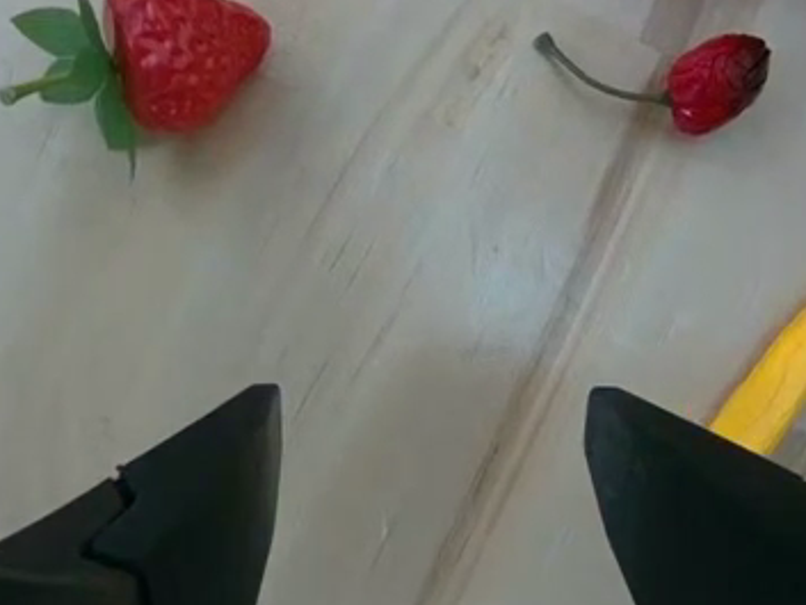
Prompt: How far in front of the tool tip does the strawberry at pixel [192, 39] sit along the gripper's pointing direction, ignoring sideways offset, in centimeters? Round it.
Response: 5 cm

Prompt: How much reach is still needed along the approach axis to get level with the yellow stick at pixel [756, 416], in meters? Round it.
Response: 0.05 m

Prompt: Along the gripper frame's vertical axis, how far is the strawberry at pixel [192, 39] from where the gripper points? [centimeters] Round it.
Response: up: 5 cm

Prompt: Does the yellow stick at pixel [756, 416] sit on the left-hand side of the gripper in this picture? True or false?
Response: false

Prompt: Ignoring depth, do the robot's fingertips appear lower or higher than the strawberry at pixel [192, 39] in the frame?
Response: lower

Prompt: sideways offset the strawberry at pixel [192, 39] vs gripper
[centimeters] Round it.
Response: left: 4 cm

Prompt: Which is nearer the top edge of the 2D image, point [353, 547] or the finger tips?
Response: the finger tips

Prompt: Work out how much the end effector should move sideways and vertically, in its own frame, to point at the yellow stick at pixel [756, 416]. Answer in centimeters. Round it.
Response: right: 8 cm, down: 3 cm

